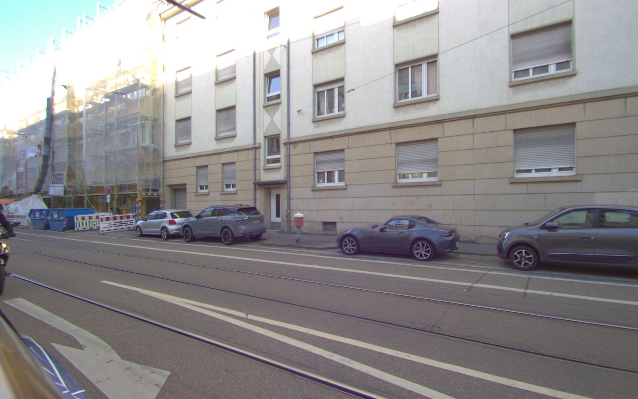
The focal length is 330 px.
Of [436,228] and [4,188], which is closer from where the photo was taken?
[436,228]

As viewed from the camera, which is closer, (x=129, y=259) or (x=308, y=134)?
(x=129, y=259)

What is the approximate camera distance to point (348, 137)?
14932mm

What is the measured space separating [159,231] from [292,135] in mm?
8165

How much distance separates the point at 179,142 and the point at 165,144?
133 centimetres

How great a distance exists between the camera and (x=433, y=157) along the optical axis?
1301 centimetres

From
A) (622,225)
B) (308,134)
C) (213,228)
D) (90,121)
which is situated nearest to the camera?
(622,225)

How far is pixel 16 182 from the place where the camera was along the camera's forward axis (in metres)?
36.1

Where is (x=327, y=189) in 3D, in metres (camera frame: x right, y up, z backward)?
(0.61, 0.43, -15.45)

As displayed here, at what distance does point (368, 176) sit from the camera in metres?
14.4

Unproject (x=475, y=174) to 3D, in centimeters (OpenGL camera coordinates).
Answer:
(581, 83, -1197)

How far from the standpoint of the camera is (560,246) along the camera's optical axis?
7.55m

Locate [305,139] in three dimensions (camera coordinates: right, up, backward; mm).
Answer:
(-397, 2800, -16119)

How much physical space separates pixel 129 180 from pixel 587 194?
78.9 ft

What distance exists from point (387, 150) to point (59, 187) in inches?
1141

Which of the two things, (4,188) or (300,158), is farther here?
(4,188)

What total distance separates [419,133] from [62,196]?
29.9 metres

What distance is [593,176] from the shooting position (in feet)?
33.2

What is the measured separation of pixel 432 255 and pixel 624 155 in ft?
21.3

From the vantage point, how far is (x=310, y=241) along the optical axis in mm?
13568

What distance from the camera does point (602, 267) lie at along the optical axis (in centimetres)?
718

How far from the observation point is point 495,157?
1161cm

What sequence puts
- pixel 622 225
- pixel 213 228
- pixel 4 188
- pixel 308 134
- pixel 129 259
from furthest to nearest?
1. pixel 4 188
2. pixel 308 134
3. pixel 213 228
4. pixel 129 259
5. pixel 622 225
